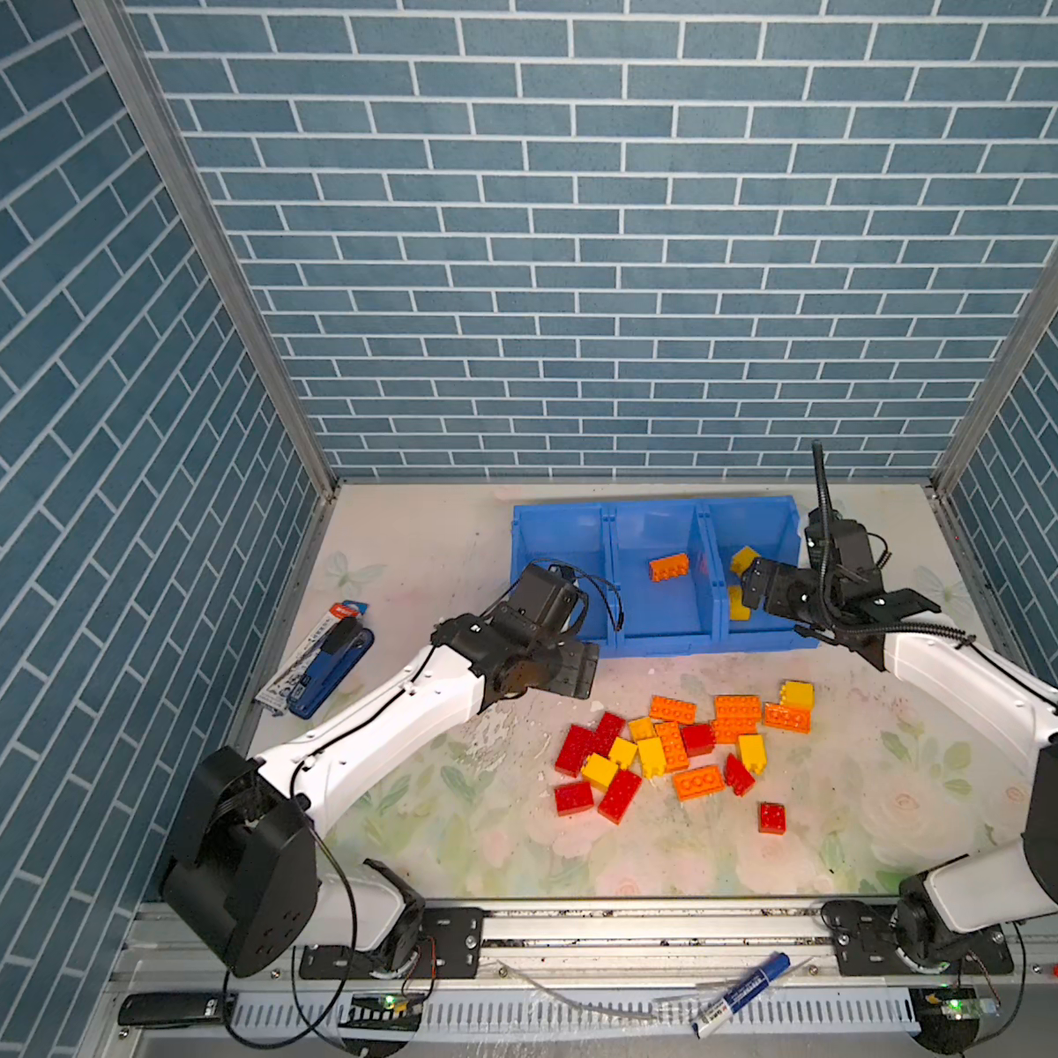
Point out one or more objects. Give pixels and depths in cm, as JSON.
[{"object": "red lego brick small lone", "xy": [771, 818], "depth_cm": 83.6}]
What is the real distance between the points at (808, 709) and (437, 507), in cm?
74.0
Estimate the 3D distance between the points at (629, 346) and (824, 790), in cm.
72.5
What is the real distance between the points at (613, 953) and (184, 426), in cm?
85.7
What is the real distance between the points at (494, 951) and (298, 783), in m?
0.458
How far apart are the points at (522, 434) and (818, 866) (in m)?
0.835
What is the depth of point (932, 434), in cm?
120.4
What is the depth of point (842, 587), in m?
0.688
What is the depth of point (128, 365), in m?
0.766
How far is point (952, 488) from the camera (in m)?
1.273
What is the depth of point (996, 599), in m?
1.138
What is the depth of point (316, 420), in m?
1.181
